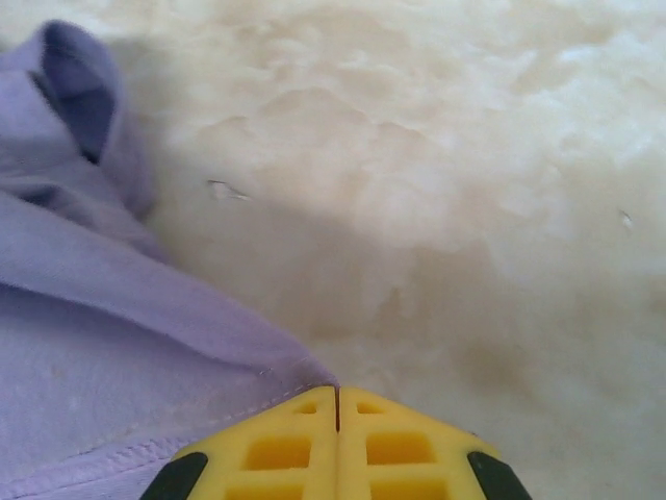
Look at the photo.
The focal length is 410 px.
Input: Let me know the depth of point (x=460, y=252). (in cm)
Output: approximately 15.1 cm
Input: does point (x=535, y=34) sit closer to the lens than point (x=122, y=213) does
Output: no
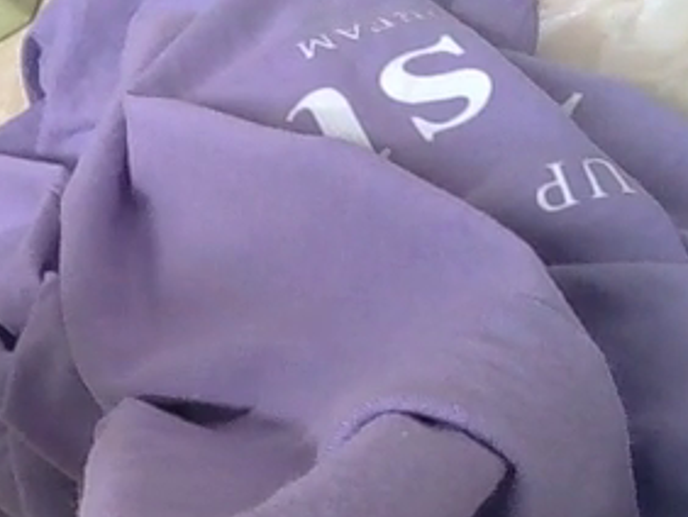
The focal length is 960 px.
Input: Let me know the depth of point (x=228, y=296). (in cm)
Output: approximately 21.3 cm
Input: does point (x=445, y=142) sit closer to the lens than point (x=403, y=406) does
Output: no
